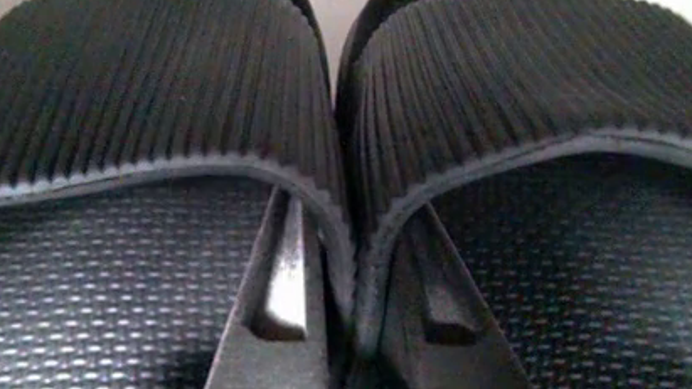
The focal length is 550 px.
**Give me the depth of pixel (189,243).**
Seen from the camera, pixel (189,243) lies at a depth of 5 inches.

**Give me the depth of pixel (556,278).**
Seen from the camera, pixel (556,278) lies at a depth of 5 inches.

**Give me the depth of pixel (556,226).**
Seen from the camera, pixel (556,226) lies at a depth of 6 inches.

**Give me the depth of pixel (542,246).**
Seen from the camera, pixel (542,246) lies at a depth of 6 inches.

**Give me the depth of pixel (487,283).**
Seen from the camera, pixel (487,283) lies at a depth of 5 inches.

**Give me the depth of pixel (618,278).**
Seen from the camera, pixel (618,278) lies at a depth of 5 inches.

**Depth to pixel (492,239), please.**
The distance between the lens and pixel (492,239) is 5 inches.

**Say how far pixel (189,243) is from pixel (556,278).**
A straight line from pixel (189,243) to pixel (556,278) would be 3 inches long.

